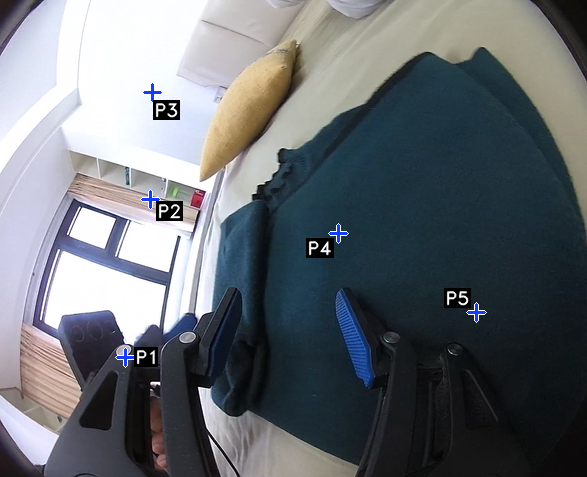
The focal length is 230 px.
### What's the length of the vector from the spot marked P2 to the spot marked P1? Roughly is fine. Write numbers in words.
Two hundred sixty-one centimetres

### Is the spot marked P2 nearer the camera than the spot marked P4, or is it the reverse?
The spot marked P4

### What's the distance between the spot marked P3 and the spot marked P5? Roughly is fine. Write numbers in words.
Two hundred forty centimetres

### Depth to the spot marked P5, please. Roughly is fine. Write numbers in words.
Seven centimetres

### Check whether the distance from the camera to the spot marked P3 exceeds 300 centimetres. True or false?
False

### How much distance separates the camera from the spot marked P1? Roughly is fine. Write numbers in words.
Six centimetres

